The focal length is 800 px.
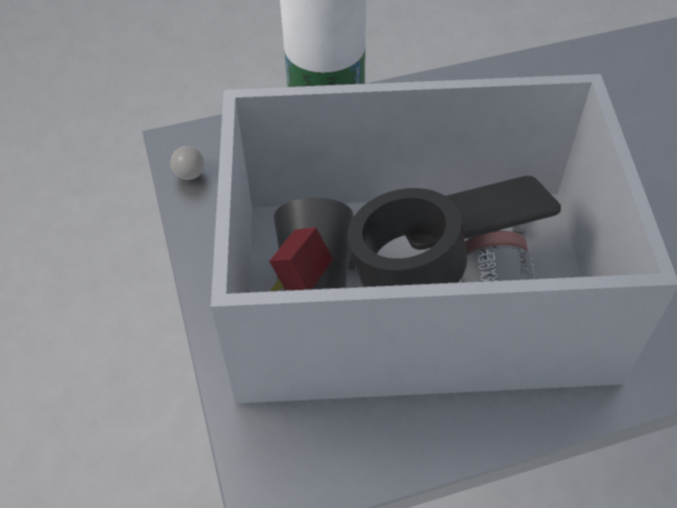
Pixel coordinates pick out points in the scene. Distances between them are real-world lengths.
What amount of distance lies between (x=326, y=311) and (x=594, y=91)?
363 mm

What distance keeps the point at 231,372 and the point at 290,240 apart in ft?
0.433

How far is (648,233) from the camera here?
681 millimetres

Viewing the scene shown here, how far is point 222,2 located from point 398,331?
7.260 ft

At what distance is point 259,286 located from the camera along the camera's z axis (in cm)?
85.7

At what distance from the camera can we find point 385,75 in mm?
2421

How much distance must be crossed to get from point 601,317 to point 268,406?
1.051 feet

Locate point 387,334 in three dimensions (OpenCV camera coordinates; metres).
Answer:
(0.042, 0.069, 0.688)

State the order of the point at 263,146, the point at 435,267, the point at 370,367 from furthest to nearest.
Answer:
1. the point at 263,146
2. the point at 370,367
3. the point at 435,267

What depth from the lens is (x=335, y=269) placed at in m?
0.753

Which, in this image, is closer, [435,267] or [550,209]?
[435,267]

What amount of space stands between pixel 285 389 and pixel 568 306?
0.273 m

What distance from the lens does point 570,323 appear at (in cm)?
68.9

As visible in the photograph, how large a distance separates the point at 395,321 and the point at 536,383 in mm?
189

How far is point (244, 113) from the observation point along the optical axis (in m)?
0.811

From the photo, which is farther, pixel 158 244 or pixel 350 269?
pixel 158 244

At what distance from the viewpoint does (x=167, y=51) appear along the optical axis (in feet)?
8.222

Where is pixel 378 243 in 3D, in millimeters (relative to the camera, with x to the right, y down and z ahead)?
(38, -10, 764)

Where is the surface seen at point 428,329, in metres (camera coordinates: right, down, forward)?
(0.077, 0.065, 0.686)

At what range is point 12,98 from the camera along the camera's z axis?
2.382m

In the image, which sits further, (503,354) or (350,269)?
(350,269)

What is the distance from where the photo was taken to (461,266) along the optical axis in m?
0.715

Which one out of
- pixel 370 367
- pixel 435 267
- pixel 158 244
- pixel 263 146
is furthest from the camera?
pixel 158 244
